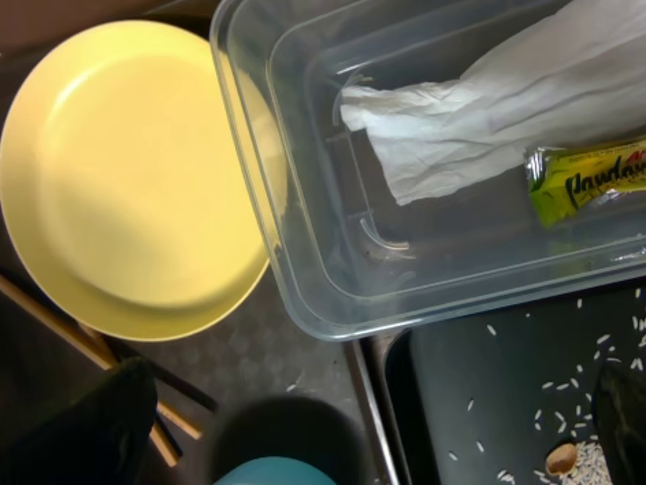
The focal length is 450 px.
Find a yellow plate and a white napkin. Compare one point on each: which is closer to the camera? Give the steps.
Yellow plate: at (127, 208), depth ≈ 28.0 cm
White napkin: at (635, 51), depth ≈ 20.9 cm
Comparison: 20.9 < 28.0
Answer: white napkin
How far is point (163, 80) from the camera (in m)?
0.27
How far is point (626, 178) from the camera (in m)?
0.21
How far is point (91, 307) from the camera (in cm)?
27.9
